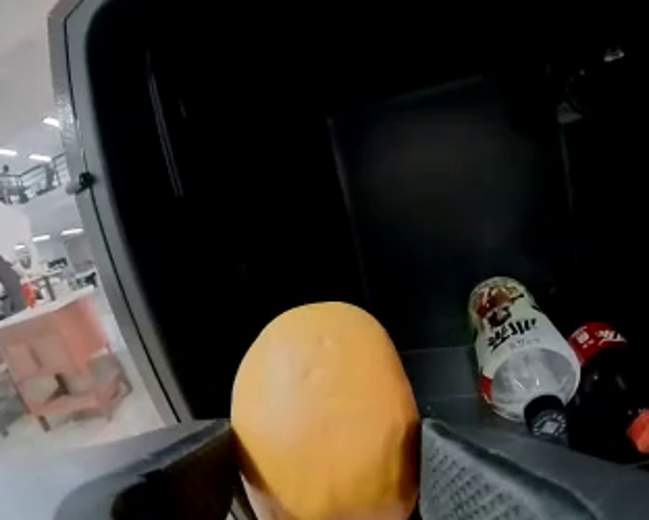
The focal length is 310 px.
Query: Is the surface at (92,319) located more distant from the camera compared to the surface at (444,265)?
Result: Yes
Query: What's the camera depth reading for the surface at (387,200)? Give it in centimetres. Number only.
Result: 41.4
Query: Quick one: the surface at (518,300) or the surface at (477,202), which is farther out from the camera?
Result: surface at (477,202)
Query: how far away is the surface at (435,296) from the camera in this shot
Give it in centimetres. Number only.
Result: 42.6
Query: What's the distance to the surface at (512,369) from the camera position? Give it in centimetres. Number only.
Result: 22.1
